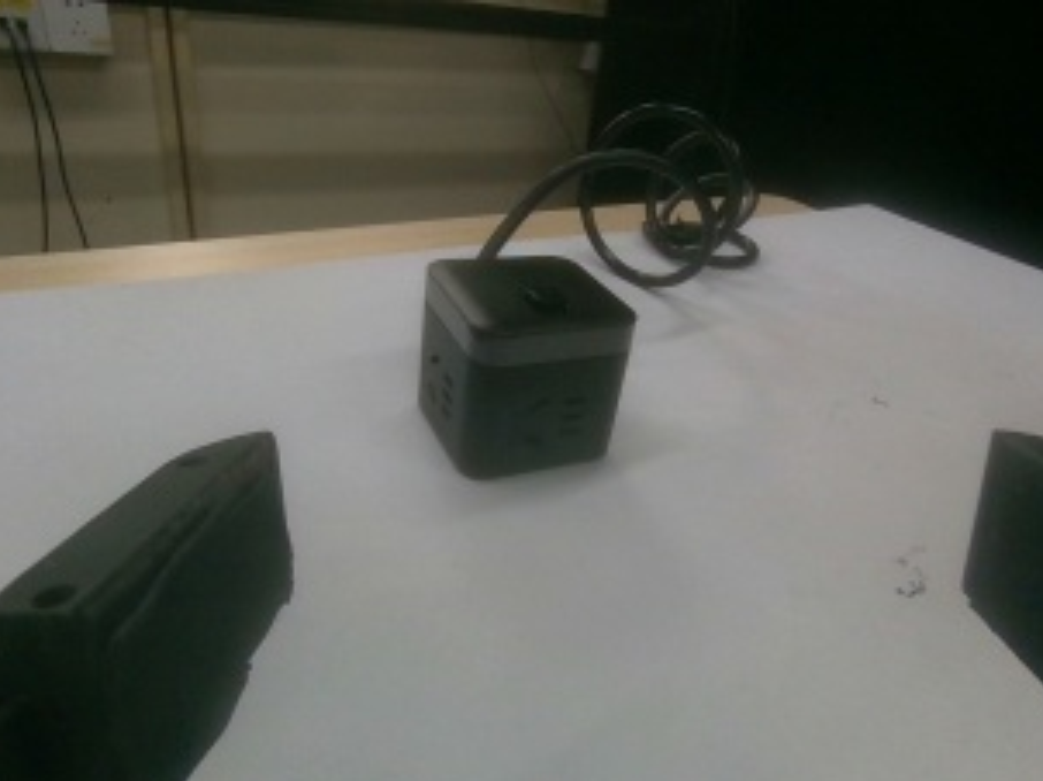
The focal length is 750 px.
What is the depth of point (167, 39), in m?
1.24
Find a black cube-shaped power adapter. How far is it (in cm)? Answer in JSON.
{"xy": [526, 326], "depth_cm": 23.3}
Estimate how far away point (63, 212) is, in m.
1.26
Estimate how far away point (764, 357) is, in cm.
36.9
